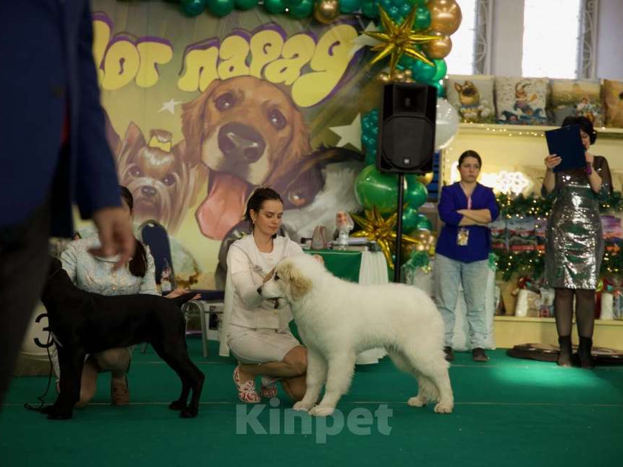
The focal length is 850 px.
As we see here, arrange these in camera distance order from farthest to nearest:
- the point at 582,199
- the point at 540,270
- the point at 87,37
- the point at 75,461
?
the point at 540,270
the point at 582,199
the point at 75,461
the point at 87,37

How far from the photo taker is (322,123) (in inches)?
342

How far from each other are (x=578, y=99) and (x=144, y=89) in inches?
169

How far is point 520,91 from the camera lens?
8.39 m

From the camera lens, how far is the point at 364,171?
7.90 meters

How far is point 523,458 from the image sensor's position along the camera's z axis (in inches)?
138

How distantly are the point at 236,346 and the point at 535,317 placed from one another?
4263mm

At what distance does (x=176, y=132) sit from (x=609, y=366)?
4.62 meters

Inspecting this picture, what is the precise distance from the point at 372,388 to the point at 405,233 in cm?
274

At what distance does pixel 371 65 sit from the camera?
28.4 feet

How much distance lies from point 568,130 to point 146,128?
13.7ft

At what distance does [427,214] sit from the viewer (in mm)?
8960

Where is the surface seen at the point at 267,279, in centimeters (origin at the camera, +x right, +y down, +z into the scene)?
(-22, 23, 423)

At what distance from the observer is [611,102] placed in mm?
8431

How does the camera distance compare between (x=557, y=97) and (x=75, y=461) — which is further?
(x=557, y=97)

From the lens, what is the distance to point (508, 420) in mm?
4348

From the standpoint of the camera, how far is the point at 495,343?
25.9 ft

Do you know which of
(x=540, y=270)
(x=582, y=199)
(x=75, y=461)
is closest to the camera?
(x=75, y=461)

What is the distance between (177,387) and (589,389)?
104 inches

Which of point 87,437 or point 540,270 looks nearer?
point 87,437

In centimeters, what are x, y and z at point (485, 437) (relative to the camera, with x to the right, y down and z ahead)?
(80, 93, 391)

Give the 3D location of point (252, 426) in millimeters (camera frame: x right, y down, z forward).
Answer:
(-275, 897, 3971)

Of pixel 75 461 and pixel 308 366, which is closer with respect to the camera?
pixel 75 461
